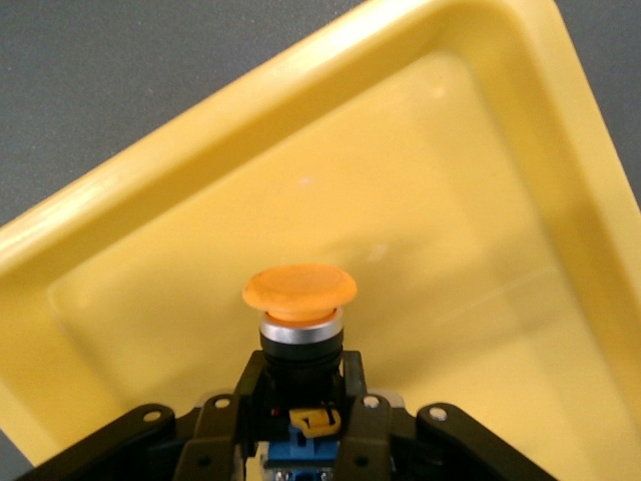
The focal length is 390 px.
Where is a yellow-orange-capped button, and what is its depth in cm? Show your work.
Location: (301, 295)
Endpoints: (243, 298), (355, 291)
Apparent span = sqrt((355 - 243)^2 + (298 - 291)^2) = 112 px
Physical span: about 3.8 cm
Depth = focal length * physical span / apparent span = 390 * 3.8 / 112 = 13.2 cm
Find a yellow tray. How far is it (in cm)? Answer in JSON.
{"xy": [422, 149], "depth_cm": 17.0}
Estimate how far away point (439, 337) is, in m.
0.19
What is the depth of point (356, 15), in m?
0.13
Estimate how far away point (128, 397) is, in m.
0.19
